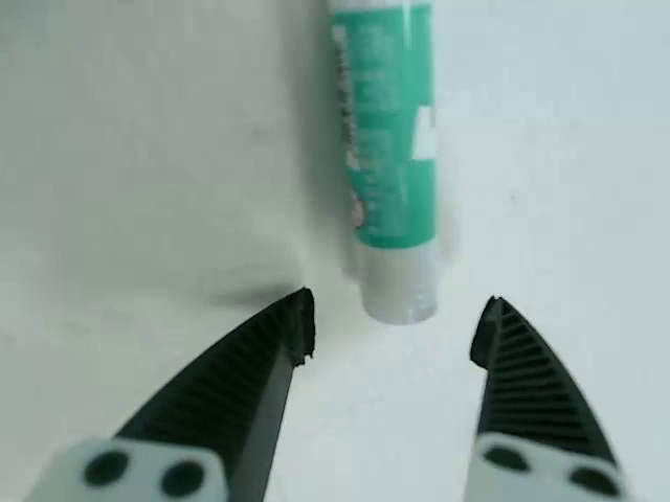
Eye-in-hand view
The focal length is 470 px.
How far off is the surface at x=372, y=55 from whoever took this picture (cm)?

11.3

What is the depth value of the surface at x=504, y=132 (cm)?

14.8

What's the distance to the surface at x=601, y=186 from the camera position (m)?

0.165

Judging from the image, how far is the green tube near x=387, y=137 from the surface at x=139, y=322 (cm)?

9.3

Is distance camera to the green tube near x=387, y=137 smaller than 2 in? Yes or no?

No.

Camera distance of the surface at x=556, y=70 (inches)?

5.7

